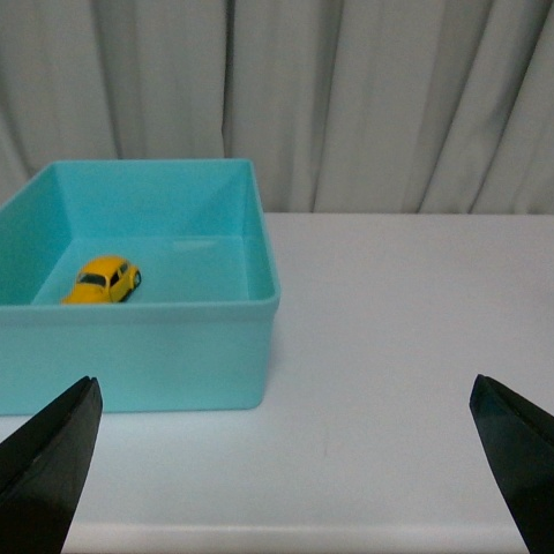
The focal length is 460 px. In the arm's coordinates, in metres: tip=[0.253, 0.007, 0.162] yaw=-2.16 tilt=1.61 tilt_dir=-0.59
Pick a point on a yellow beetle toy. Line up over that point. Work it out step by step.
Yellow beetle toy: at (102, 278)
Spot straight below the gripper: below the picture
Error right in the picture ≈ -0.134 m
Error up in the picture ≈ 0.314 m
Picture right, in the arm's axes = (cos(yaw), sin(yaw)) = (cos(-2.16), sin(-2.16)) = (-0.556, -0.831)
Picture up, in the arm's axes = (-sin(yaw), cos(yaw)) = (0.831, -0.556)
Move = error right × picture right + error up × picture up = -0.134 × (-0.556, -0.831) + 0.314 × (0.831, -0.556) = (0.335, -0.063) m
Target = tip + move = (0.253, 0.007) + (0.335, -0.063) = (0.588, -0.056) m
Length of the move = √(0.335² + (-0.063)²) = 0.341 m
Already lined up (within 0.02 m)? 0.341 ≥ 0.02, so no
